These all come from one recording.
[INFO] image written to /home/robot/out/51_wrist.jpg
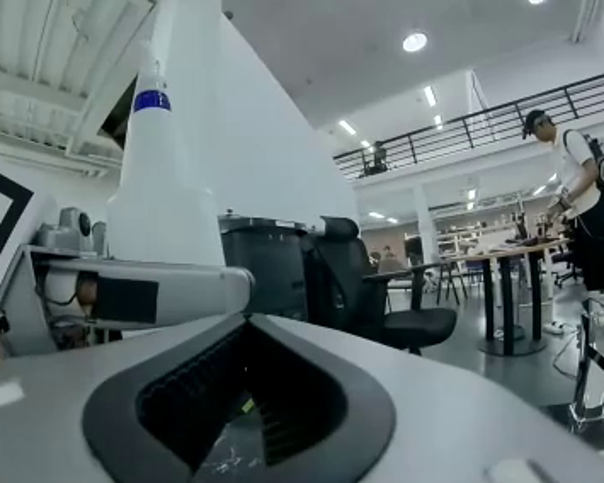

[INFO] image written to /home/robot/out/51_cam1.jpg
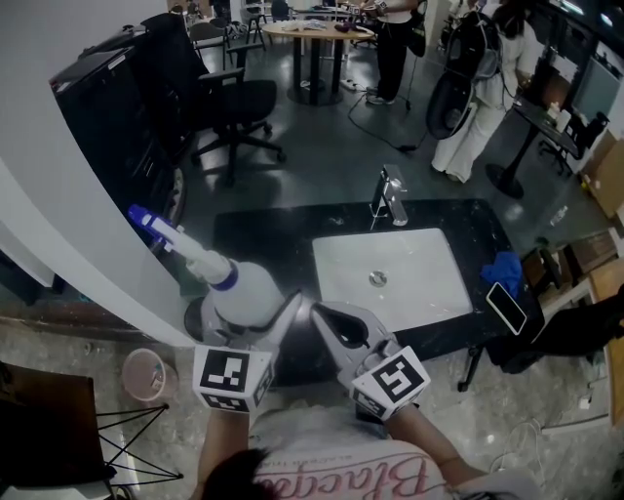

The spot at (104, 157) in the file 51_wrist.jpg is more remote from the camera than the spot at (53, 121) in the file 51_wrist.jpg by 0.78 metres.
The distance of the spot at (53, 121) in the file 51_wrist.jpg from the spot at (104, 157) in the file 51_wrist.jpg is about 0.86 metres.
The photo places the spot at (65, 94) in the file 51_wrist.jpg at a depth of 1.63 metres.
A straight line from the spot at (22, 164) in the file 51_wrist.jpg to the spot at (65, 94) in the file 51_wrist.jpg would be 1.71 metres long.
